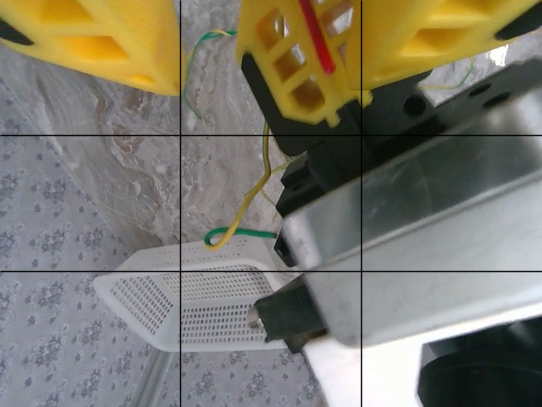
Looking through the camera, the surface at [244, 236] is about 596 mm away.
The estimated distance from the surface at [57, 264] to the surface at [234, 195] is 320 mm.
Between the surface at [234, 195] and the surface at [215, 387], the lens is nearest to the surface at [234, 195].
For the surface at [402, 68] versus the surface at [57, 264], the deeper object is the surface at [57, 264].
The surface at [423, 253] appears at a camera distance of 42 mm.
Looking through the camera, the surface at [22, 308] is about 488 mm away.
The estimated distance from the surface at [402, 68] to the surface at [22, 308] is 604 mm.
